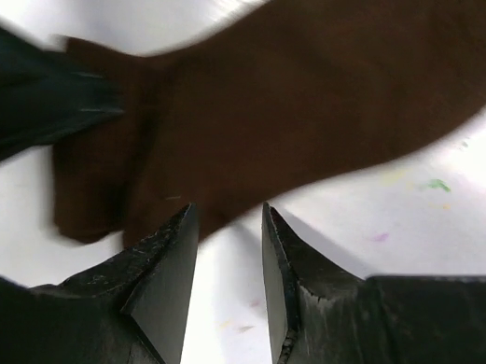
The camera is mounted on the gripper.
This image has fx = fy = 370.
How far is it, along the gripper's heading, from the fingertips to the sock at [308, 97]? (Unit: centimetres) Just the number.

3.9

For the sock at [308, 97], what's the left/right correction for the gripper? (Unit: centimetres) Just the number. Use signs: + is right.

3.3

